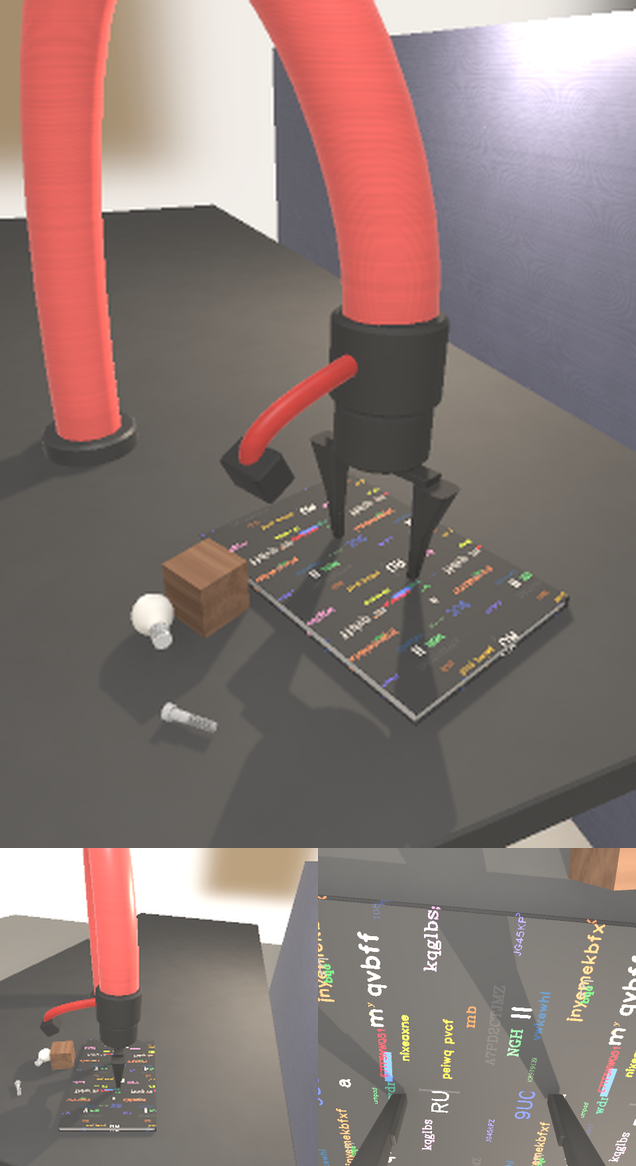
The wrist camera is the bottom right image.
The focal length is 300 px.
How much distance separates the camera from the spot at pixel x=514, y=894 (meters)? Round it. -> The depth of the spot at pixel x=514, y=894 is 0.11 meters.
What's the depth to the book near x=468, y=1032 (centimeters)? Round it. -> The distance from the camera to the book near x=468, y=1032 is 12 centimeters.
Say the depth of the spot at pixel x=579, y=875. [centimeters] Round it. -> The spot at pixel x=579, y=875 has a depth from the camera of 9 centimeters.
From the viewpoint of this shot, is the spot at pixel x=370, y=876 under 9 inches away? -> yes
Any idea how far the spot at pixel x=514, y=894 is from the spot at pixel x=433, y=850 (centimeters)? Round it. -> A straight line from the spot at pixel x=514, y=894 to the spot at pixel x=433, y=850 would be 3 centimeters long.
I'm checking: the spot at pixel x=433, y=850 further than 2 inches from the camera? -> yes
